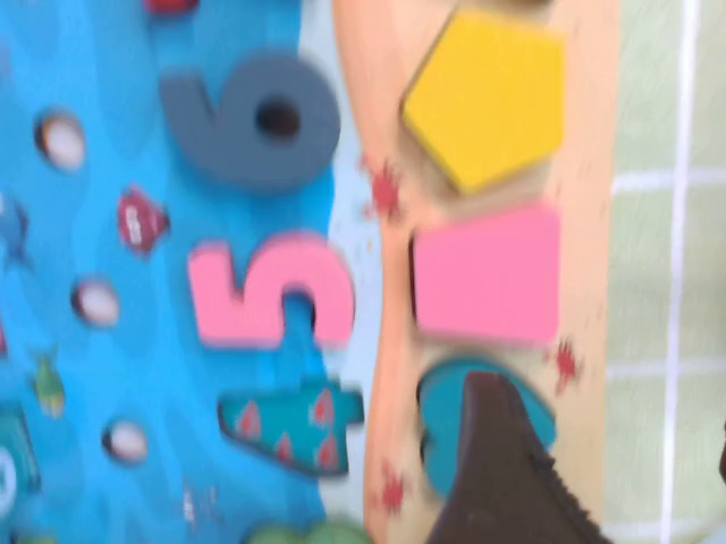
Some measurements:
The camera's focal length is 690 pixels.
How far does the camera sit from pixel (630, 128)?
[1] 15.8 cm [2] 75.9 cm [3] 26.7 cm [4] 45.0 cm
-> 1
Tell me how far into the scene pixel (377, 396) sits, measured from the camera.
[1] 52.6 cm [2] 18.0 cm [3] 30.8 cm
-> 2
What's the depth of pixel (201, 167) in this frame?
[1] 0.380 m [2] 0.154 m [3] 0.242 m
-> 2
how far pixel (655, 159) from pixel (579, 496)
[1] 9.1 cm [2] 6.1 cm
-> 1
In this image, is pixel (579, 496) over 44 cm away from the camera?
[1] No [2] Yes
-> 1
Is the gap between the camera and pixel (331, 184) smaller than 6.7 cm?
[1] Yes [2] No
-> 2
